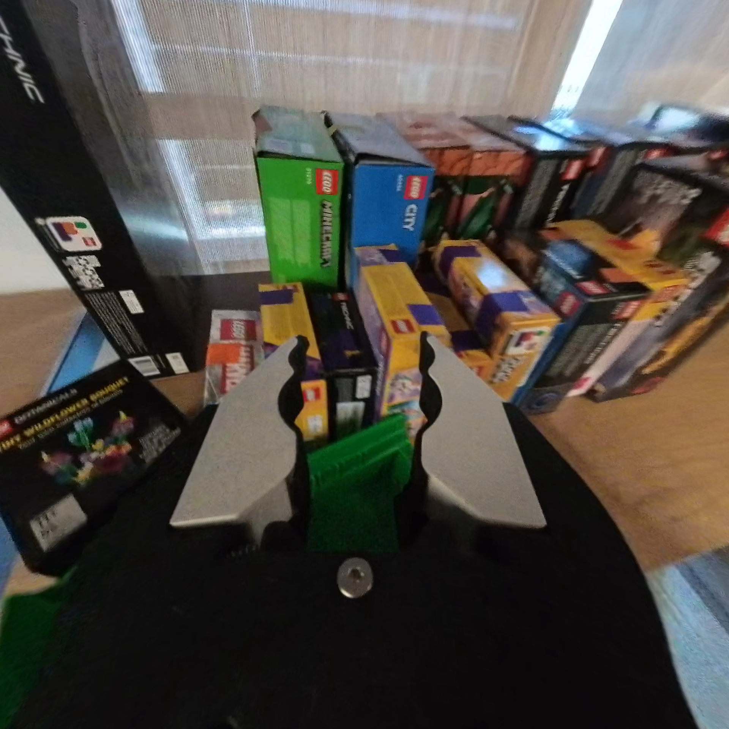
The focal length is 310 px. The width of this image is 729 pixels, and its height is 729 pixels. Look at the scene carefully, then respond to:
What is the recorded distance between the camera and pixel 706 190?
0.28 metres

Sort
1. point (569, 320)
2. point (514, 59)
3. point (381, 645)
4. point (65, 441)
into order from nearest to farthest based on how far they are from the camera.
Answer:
point (381, 645) < point (65, 441) < point (569, 320) < point (514, 59)

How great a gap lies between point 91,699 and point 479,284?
0.954 ft

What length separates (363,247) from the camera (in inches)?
12.09

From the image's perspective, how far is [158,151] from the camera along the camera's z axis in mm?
425

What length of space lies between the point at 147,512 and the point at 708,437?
0.61 metres

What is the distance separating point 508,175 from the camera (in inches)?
13.70

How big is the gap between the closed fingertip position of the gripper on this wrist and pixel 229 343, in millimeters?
162

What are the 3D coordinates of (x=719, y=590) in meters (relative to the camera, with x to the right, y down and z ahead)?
(0.989, 0.631, 0.852)

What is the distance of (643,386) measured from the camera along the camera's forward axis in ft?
1.38

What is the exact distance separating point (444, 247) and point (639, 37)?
1.914ft

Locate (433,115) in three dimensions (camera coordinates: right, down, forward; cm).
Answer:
(9.9, -35.4, 43.5)

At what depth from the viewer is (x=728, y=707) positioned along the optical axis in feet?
2.29

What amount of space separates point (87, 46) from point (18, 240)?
38.2 cm

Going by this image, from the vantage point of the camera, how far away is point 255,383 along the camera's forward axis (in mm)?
101

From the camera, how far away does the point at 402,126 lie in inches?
14.87

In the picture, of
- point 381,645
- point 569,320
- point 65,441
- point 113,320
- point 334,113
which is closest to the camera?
point 381,645

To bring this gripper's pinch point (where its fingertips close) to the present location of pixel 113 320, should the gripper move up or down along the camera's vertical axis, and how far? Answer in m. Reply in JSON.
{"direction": "up", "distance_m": 0.034}

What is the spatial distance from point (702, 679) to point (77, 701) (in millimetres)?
1294

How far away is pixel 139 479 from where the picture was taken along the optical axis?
0.694ft

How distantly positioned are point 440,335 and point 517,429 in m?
0.15

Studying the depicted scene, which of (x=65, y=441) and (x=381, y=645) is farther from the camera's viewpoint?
(x=65, y=441)

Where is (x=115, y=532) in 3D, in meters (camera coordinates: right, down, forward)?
(-0.049, 0.033, 0.060)

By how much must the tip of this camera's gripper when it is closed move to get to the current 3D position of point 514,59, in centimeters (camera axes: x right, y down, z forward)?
(23.5, -46.3, 32.5)

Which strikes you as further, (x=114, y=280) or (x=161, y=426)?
(x=114, y=280)

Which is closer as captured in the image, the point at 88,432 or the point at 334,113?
the point at 88,432

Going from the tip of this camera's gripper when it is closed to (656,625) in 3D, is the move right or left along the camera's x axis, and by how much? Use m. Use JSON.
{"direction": "right", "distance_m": 0.046}
